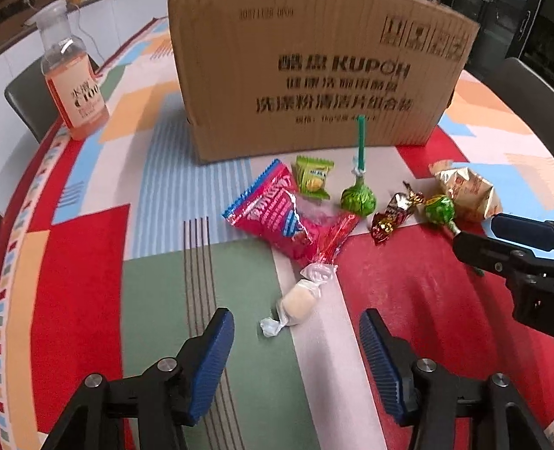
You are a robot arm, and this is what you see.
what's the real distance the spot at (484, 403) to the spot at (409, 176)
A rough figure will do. 0.21 m.
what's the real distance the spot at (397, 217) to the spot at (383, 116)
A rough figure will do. 0.09 m.
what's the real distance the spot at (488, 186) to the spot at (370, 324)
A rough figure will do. 0.17 m.
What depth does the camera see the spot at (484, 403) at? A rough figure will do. 0.05 m.
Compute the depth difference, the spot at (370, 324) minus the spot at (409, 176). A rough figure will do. -0.12 m.
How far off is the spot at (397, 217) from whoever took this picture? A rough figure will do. 0.18 m.
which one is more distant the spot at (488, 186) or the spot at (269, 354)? The spot at (488, 186).
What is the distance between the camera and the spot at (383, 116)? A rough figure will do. 0.21 m.
